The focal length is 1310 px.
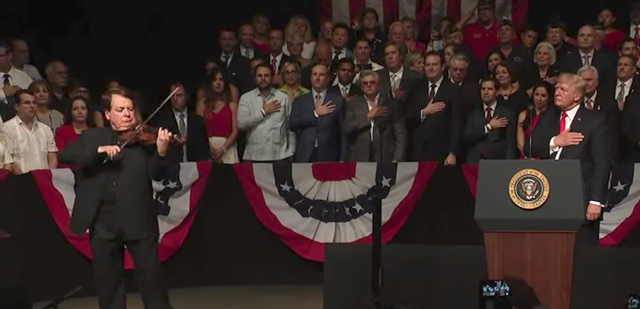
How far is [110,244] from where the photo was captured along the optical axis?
9.34 meters

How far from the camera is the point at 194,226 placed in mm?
12617

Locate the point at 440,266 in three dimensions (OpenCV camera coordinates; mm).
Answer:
(935, 869, 10156)

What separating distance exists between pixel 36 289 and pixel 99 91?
4.13 m

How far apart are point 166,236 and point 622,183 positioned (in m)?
4.36

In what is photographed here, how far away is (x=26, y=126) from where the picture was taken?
40.2ft

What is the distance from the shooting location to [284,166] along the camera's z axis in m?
12.7

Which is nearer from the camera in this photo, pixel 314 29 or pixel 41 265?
pixel 41 265

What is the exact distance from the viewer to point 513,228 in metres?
9.23

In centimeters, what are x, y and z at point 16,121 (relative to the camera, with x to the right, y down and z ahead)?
(-284, -31, 1221)

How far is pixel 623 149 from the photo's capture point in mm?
13141

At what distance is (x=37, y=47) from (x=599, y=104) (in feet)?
21.7

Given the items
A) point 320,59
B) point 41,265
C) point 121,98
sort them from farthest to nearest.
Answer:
point 320,59, point 41,265, point 121,98

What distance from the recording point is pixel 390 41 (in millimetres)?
14070

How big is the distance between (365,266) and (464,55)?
13.6ft

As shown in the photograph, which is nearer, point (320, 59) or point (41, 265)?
point (41, 265)

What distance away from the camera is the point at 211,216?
12.7 metres

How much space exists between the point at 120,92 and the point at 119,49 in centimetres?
640

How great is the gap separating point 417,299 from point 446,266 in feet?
1.13

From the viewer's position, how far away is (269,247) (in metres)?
12.8

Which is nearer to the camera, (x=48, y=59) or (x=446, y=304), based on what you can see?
(x=446, y=304)

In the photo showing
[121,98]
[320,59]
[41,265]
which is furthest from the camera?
[320,59]

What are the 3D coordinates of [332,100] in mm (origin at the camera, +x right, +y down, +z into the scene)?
(121, -545, 13141)
